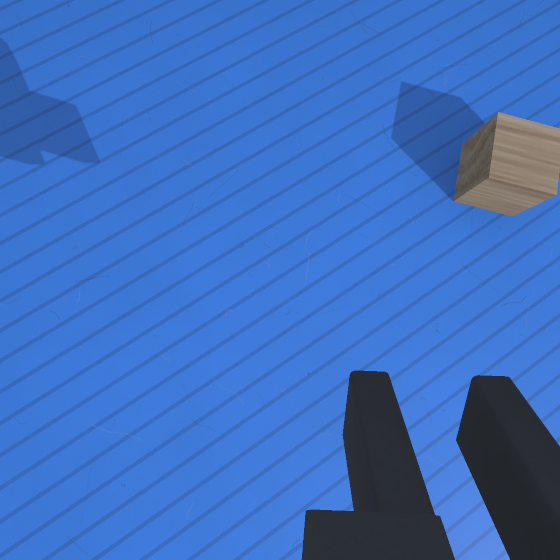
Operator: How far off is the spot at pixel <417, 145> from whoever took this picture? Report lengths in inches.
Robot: 9.5 inches.
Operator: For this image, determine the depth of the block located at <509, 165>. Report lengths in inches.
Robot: 8.2 inches.
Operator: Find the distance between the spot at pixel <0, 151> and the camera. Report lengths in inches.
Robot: 8.5 inches.
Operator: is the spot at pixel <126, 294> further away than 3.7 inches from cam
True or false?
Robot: True.
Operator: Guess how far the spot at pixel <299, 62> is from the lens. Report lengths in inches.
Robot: 9.5 inches.
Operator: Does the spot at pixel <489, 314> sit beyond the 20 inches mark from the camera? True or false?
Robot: False.
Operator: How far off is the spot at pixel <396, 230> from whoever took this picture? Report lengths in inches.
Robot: 9.2 inches.
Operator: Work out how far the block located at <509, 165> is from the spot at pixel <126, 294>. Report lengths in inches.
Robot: 7.4 inches.
